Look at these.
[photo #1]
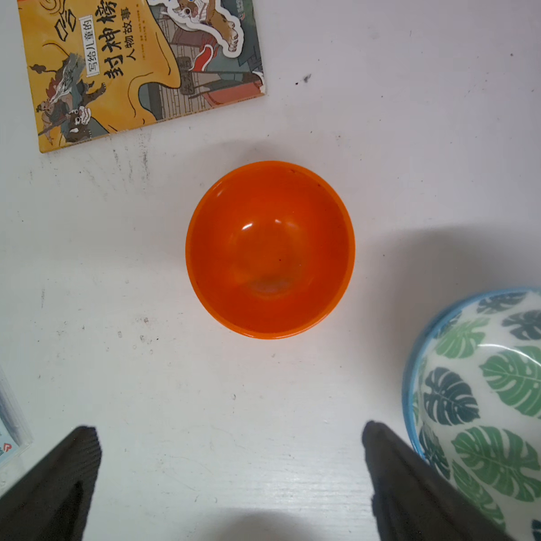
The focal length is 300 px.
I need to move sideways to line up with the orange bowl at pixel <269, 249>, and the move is 0.031 m right.
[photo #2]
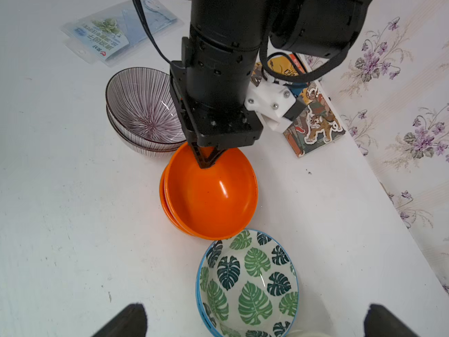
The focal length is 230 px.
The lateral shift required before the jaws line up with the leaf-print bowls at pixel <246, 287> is 0.007 m left.
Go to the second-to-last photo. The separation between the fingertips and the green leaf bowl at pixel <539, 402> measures 0.217 m.
